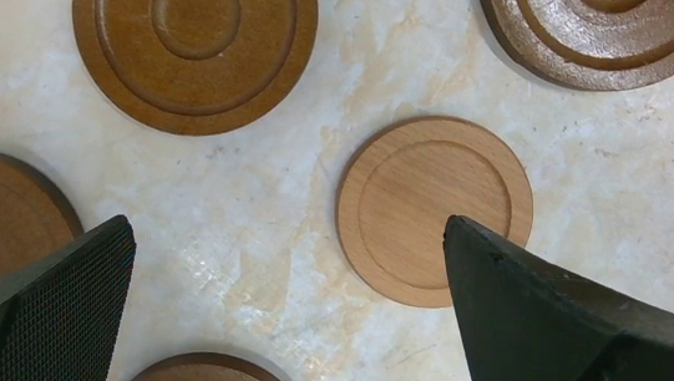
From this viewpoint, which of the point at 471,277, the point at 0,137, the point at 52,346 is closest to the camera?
the point at 52,346

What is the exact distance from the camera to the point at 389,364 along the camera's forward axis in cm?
27.3

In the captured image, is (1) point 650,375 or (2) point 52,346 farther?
(2) point 52,346

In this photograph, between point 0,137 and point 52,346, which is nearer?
point 52,346

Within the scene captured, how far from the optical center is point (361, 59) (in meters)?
0.244

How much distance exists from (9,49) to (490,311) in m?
0.238

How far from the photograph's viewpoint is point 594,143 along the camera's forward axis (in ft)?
0.840

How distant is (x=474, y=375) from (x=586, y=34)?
0.562 feet

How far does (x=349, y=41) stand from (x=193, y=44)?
7.0 centimetres

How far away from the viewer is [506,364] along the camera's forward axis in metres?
0.113

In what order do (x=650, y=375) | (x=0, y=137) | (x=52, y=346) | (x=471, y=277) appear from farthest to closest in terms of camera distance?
(x=0, y=137)
(x=471, y=277)
(x=52, y=346)
(x=650, y=375)

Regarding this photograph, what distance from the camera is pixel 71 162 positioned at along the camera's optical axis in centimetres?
24.7

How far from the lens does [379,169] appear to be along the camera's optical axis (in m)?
0.248

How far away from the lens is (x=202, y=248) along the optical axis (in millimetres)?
258

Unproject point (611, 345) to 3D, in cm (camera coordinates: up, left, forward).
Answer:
(-2.1, -3.7, 7.8)

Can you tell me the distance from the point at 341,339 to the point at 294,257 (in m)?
0.048

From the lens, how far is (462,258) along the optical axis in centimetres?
13.8

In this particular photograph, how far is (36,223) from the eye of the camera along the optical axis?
0.241m

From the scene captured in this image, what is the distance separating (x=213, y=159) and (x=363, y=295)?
97mm

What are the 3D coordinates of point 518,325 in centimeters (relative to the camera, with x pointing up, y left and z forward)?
(-2.6, -3.4, 10.7)

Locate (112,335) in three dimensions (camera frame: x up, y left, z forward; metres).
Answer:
(-0.036, 0.055, 0.129)

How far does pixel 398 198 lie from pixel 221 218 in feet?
0.275

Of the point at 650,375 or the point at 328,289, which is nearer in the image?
the point at 650,375
